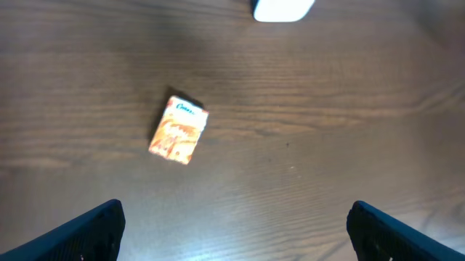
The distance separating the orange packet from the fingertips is 21.1 centimeters.
